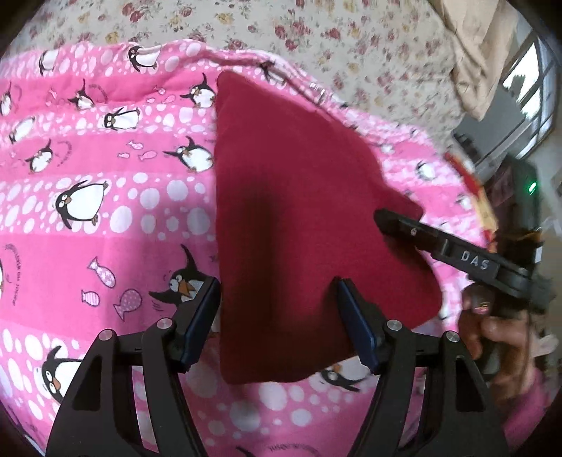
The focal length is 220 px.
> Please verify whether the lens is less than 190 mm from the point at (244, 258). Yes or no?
Yes
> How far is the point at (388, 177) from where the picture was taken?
364 mm
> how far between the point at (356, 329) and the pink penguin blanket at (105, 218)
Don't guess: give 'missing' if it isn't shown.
174 mm
